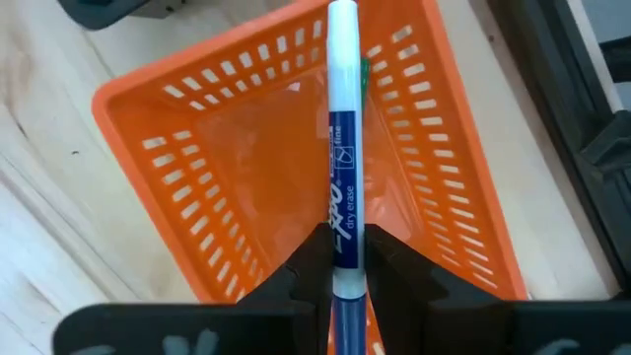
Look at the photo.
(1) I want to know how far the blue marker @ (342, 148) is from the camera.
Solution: Depth: 95 millimeters.
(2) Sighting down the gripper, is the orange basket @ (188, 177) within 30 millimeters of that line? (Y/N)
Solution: N
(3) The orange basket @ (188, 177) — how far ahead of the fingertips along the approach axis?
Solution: Roughly 26 millimeters ahead of the tips.
